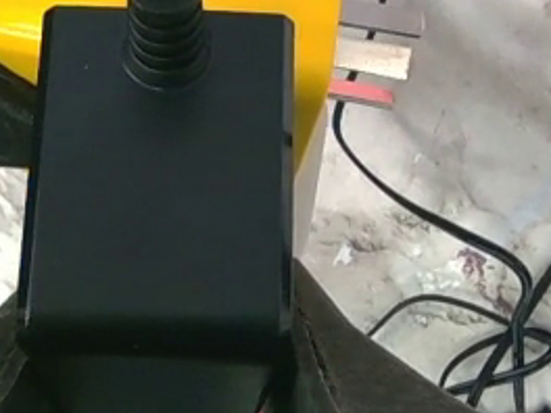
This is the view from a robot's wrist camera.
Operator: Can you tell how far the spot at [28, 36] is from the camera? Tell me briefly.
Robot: The spot at [28, 36] sits 124 mm from the camera.
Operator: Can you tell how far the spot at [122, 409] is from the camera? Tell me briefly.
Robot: The spot at [122, 409] sits 113 mm from the camera.
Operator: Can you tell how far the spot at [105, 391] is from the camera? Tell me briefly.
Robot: The spot at [105, 391] sits 104 mm from the camera.
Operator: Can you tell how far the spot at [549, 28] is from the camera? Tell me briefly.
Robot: The spot at [549, 28] sits 259 mm from the camera.
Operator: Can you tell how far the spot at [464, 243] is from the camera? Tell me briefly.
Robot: The spot at [464, 243] sits 276 mm from the camera.
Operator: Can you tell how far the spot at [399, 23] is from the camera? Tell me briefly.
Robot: The spot at [399, 23] sits 153 mm from the camera.
